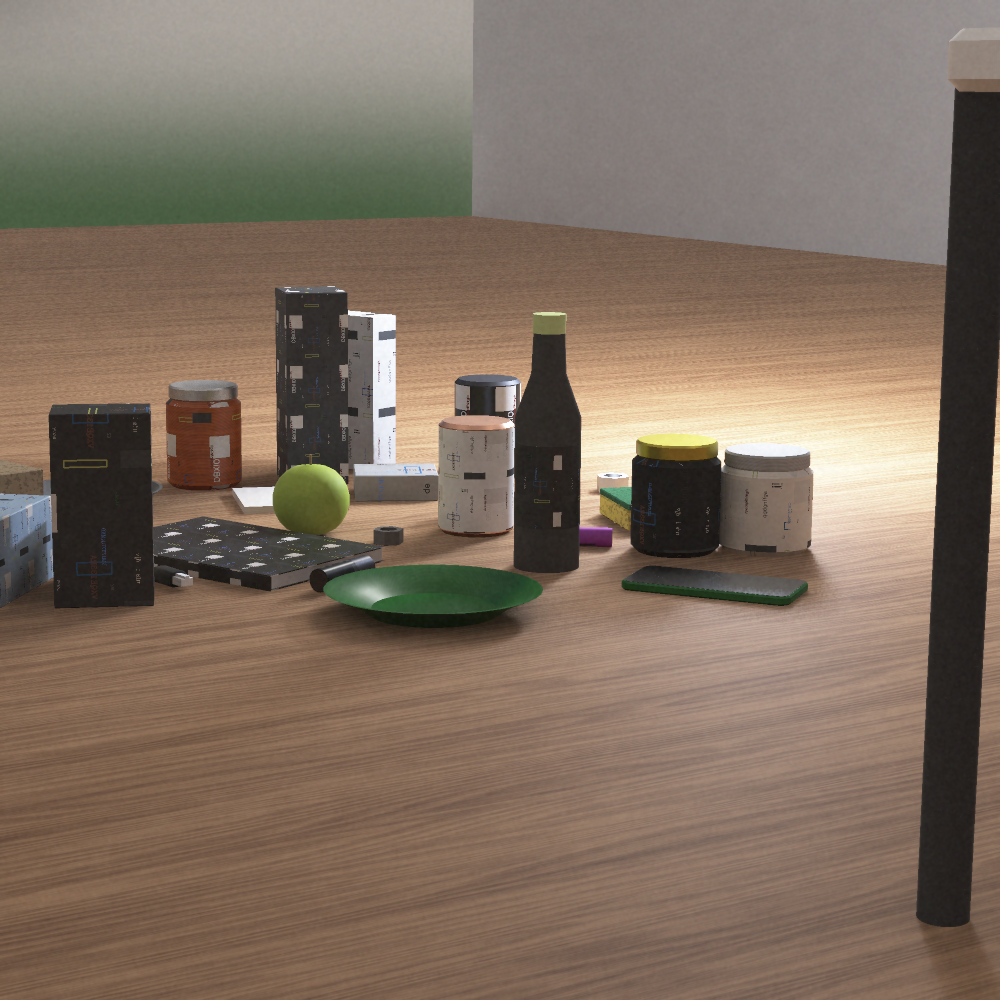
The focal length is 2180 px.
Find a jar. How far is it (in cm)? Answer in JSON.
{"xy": [203, 435], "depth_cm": 233.3}
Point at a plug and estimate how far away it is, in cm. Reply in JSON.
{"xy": [171, 576], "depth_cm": 189.4}
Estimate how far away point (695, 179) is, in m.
6.300
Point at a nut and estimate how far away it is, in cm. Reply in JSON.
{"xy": [388, 536], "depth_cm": 207.5}
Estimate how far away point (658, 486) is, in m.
2.020
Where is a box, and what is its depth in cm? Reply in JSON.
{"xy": [312, 377], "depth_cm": 236.2}
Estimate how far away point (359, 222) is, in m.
6.962
